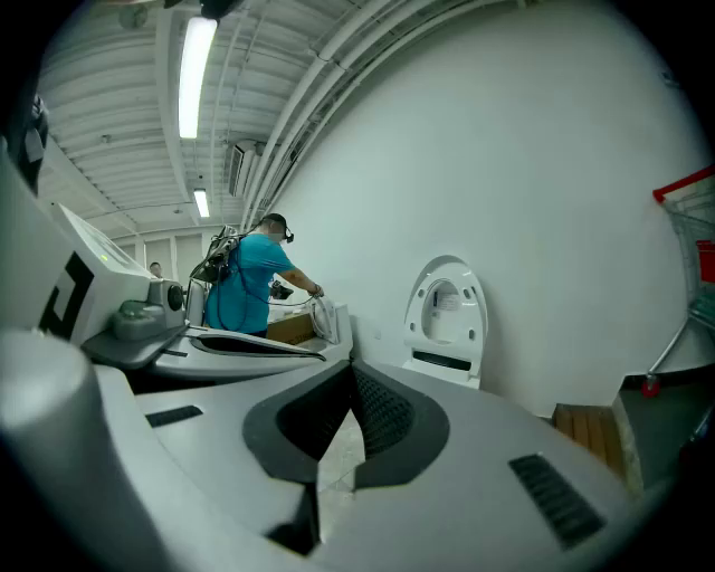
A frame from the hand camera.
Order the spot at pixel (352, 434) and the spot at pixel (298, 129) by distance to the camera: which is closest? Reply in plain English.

Comparing the spot at pixel (352, 434) with the spot at pixel (298, 129), the nearer to the camera is the spot at pixel (352, 434).

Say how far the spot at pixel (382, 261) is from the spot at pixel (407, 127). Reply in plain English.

The straight-line distance between the spot at pixel (382, 261) and the spot at pixel (407, 127) is 1.00 metres.

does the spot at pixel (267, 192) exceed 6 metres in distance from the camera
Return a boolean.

False

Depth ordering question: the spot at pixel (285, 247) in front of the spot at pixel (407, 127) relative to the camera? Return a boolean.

False

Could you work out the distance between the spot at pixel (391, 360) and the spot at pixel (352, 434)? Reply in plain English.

The distance separating the spot at pixel (391, 360) and the spot at pixel (352, 434) is roughly 0.63 metres.

